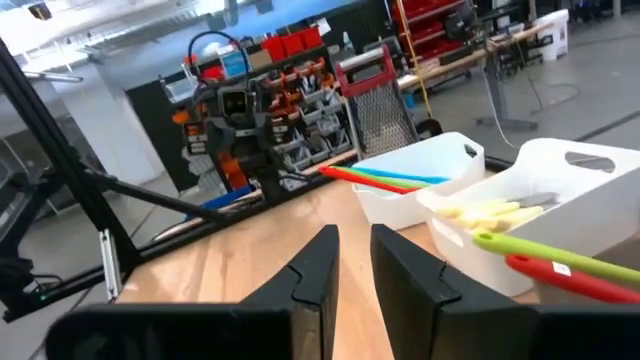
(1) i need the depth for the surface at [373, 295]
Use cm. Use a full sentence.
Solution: In this image, the depth of the surface at [373, 295] is roughly 38.9 centimetres.
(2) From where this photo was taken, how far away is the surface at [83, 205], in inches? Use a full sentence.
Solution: The surface at [83, 205] is at a depth of 26.7 inches.
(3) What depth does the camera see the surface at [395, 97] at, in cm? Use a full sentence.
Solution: The depth of the surface at [395, 97] is 66.7 centimetres.
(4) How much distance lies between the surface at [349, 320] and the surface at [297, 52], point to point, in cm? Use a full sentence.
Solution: The distance of the surface at [349, 320] from the surface at [297, 52] is about 219.7 centimetres.
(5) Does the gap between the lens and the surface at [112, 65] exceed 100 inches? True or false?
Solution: true
